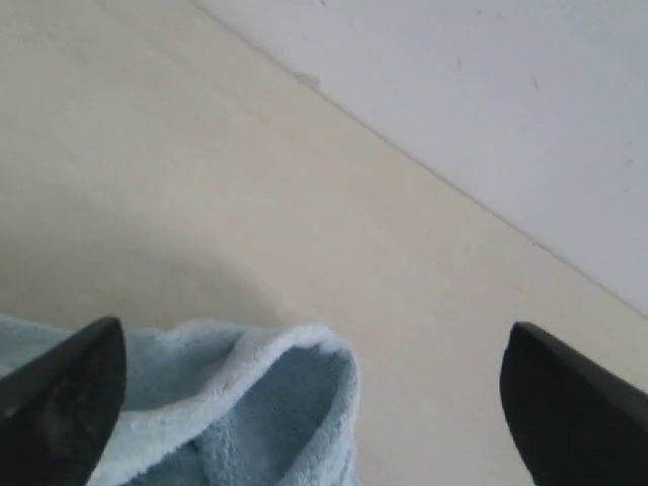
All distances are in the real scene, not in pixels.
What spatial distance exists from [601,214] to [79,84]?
1.222 feet

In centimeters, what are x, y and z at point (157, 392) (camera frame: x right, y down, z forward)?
(-7.7, 8.0, 23.4)

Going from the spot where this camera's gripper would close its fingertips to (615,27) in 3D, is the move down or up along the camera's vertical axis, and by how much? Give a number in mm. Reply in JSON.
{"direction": "up", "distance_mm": 133}

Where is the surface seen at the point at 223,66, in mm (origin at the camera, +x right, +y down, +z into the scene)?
(-77, -120, 388)

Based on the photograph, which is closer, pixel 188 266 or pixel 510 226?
pixel 188 266

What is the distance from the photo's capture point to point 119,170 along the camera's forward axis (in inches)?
12.39

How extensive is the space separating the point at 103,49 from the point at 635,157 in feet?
1.188

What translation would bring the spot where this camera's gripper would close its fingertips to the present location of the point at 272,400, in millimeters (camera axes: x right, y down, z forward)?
(-25, 61, 139)

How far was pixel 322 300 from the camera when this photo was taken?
320 mm

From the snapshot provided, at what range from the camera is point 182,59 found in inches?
14.83

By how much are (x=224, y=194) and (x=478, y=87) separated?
0.182 m

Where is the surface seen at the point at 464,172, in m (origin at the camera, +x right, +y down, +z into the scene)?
(0.112, -0.038, 0.394)

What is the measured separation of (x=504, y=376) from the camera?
0.119 meters

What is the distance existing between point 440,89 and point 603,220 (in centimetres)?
15.3

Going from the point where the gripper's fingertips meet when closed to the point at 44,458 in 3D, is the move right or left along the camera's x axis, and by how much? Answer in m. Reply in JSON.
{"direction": "left", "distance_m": 0.046}

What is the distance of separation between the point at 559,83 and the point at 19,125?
12.84 inches

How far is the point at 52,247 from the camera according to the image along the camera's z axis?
0.904ft

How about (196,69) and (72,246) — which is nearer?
(72,246)

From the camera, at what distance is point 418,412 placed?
0.304 m

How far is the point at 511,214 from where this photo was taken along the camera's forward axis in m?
0.404

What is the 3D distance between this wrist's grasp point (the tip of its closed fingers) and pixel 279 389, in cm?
15.5

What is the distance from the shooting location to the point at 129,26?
0.374 meters

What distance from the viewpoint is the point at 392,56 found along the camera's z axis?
13.47 inches

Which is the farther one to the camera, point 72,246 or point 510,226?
point 510,226

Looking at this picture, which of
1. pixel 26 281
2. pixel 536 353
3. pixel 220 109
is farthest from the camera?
pixel 220 109

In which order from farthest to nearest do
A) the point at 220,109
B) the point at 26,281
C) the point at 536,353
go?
1. the point at 220,109
2. the point at 26,281
3. the point at 536,353

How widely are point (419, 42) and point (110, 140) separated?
20.9 centimetres
